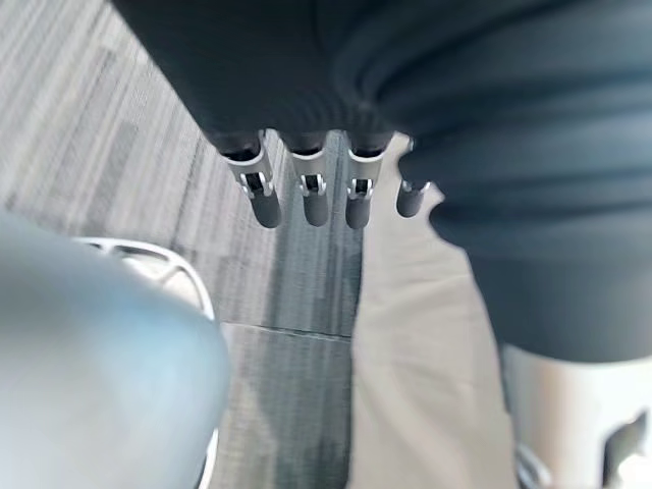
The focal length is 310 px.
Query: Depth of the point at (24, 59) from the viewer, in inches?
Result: 17.8 in.
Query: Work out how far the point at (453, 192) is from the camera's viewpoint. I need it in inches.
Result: 2.5 in.
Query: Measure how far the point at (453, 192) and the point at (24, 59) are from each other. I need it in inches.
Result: 26.9 in.
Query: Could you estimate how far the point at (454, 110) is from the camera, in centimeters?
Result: 5.5 cm.
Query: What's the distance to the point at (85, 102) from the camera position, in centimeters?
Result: 47.8 cm.
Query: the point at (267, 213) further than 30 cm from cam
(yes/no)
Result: No.
